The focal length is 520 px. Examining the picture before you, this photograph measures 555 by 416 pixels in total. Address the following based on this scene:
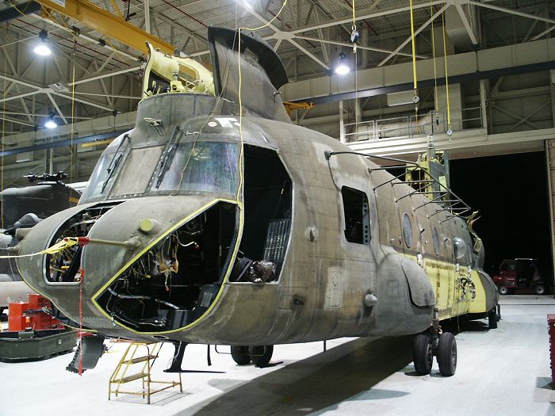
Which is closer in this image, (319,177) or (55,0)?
(319,177)

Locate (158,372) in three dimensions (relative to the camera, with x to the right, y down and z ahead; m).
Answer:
(-2.34, 3.24, 10.23)

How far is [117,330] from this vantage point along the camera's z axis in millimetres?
5574

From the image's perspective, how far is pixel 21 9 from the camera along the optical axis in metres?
17.8

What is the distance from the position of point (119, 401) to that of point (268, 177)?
4.22 metres

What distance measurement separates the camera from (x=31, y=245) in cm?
595

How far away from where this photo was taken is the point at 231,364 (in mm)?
10680

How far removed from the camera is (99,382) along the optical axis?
9.50m

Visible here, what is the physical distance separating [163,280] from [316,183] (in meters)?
2.36

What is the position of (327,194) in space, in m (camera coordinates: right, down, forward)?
(0.68, -0.18, 7.07)

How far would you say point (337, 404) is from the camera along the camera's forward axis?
771 centimetres

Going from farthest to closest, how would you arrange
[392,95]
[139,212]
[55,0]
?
[392,95] → [55,0] → [139,212]

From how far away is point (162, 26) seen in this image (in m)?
23.8

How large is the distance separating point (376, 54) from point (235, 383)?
22709 mm

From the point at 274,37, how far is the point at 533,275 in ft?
69.9

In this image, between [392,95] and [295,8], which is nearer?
[295,8]

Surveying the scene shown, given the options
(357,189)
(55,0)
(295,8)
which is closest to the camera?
(357,189)

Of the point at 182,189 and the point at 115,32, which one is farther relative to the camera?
the point at 115,32

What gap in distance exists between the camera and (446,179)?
15734 millimetres

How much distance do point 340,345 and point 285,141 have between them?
7.95 meters

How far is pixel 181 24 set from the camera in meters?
23.0

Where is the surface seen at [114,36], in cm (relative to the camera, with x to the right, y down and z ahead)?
(-580, -613, 1848)

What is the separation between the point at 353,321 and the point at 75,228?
12.6 feet
